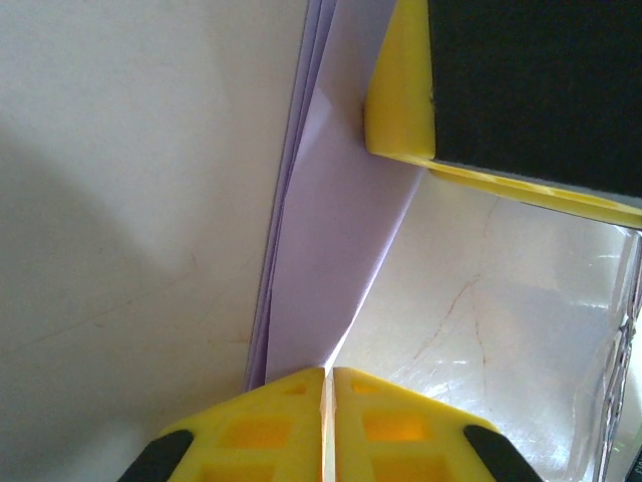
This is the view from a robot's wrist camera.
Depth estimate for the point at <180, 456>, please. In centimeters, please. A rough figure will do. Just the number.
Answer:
6
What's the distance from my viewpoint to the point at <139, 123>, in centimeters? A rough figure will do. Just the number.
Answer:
7
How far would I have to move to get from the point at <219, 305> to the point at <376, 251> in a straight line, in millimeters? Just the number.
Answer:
48
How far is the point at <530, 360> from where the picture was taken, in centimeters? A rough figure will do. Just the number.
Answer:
18
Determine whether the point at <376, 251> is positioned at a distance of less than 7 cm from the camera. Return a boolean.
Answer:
false
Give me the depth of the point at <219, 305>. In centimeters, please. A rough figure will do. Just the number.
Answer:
9
